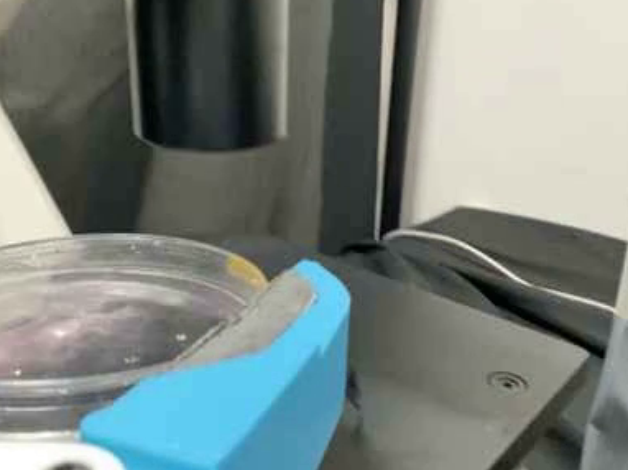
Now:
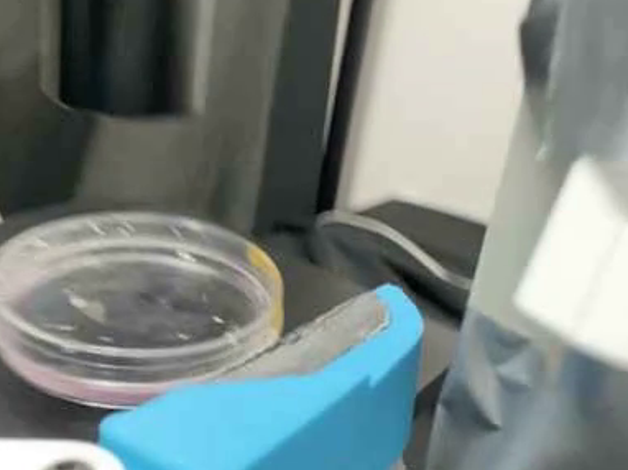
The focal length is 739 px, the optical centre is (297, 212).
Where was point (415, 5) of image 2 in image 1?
[461, 14]
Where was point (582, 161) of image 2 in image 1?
out of view
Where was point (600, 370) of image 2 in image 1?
out of view
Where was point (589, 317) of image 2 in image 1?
out of view
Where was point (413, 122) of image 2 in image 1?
[470, 131]
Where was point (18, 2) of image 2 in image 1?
[76, 51]
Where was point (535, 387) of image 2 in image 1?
out of view
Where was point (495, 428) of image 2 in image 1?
out of view
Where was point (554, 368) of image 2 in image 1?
out of view
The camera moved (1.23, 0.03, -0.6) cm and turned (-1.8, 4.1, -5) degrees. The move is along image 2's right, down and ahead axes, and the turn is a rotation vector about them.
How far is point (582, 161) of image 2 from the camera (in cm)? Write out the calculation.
In image 1: out of view, so can't triangulate
Depth ≈ 9.7 cm
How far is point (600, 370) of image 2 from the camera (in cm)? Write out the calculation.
In image 1: out of view, so can't triangulate
Depth ≈ 11.5 cm
